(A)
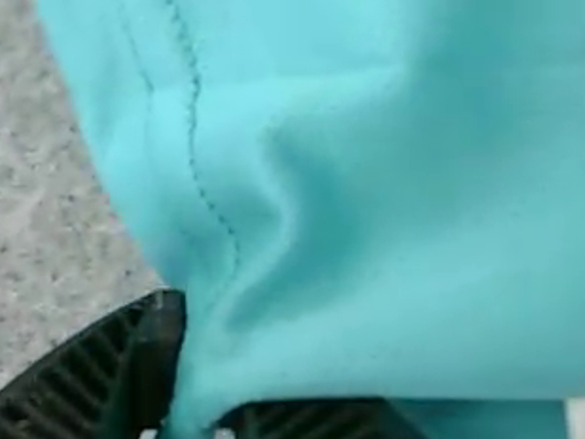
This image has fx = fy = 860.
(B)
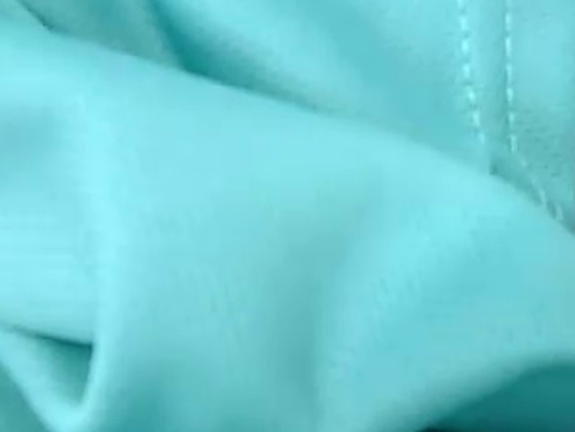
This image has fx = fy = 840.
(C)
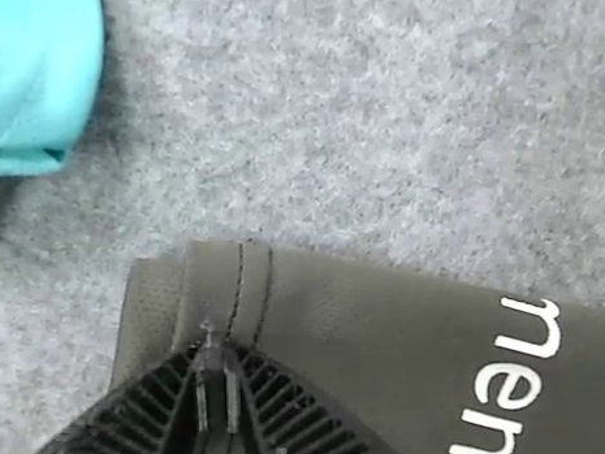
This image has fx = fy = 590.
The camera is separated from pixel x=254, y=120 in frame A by 11.0 cm.
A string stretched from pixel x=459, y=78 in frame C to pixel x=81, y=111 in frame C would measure 8.4 cm.
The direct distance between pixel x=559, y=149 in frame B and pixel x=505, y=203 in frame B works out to 1.5 cm.
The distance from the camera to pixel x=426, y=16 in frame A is 10.7 cm.
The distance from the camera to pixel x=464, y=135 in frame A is 11.0 cm.
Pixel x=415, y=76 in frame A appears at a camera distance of 10.8 cm.
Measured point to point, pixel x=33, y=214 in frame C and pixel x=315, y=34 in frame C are 7.4 cm apart.
